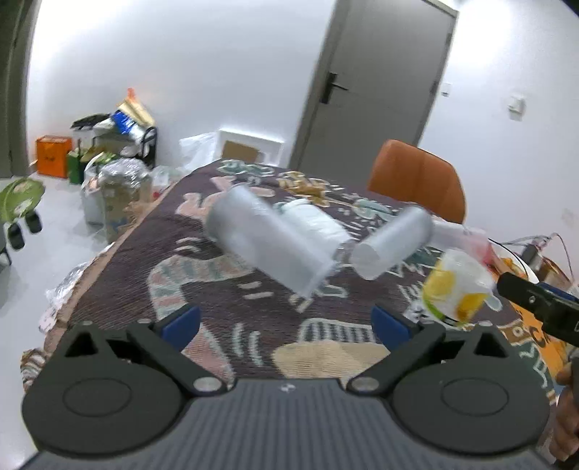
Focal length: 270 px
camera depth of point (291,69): 1.5 metres
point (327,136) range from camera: 1.7 metres
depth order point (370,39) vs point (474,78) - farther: Point (370,39)
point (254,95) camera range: 1.6 metres
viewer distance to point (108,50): 1.3 metres
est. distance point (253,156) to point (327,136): 0.5 metres
